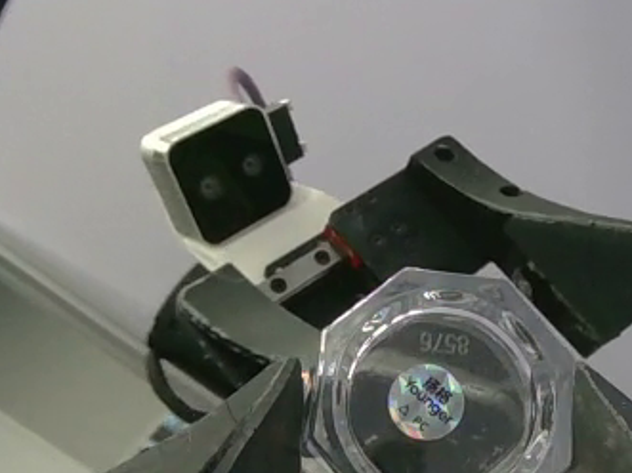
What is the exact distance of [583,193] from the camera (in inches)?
26.79

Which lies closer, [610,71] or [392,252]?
[392,252]

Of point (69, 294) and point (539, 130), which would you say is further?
point (69, 294)

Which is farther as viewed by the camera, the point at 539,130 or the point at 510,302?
the point at 539,130

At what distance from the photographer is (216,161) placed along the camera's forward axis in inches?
10.95

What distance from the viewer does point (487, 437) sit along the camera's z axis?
128mm

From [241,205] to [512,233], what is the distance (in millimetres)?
101

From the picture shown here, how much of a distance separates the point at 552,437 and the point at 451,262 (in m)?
0.15

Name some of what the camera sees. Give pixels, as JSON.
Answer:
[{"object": "clear faceted glass", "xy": [428, 393]}]

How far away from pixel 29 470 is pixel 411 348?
285.9 centimetres

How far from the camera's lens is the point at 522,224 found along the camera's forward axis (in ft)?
0.81

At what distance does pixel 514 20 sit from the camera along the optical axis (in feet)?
2.15

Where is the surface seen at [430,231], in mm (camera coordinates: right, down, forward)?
(43, -2, 277)

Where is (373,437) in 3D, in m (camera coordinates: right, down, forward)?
(0.010, 0.036, 0.132)

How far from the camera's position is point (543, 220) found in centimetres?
23.9

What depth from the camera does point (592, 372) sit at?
4.95 inches

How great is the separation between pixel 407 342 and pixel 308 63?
2.005 feet

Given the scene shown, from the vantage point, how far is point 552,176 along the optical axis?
68.4 cm
